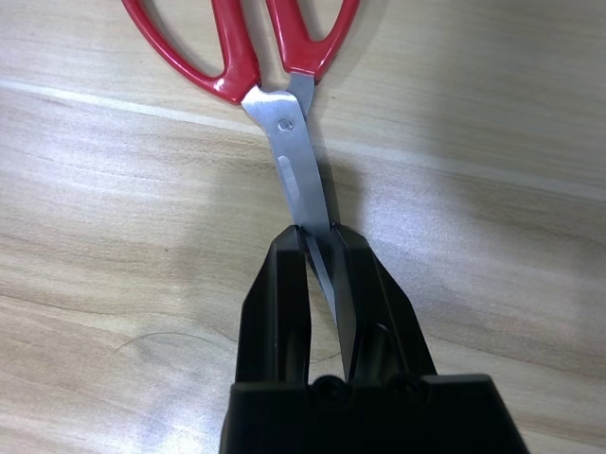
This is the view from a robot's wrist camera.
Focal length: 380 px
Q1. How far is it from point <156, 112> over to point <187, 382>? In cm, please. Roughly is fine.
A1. About 11 centimeters

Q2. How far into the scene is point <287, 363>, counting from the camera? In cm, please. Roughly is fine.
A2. About 8 centimeters

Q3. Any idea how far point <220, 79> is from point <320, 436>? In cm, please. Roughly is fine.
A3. About 11 centimeters

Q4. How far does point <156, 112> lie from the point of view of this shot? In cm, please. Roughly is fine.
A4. About 14 centimeters

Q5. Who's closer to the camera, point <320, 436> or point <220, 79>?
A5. Point <320, 436>

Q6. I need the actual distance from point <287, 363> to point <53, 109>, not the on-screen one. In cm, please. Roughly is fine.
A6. About 13 centimeters

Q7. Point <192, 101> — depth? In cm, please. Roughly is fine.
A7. About 14 centimeters

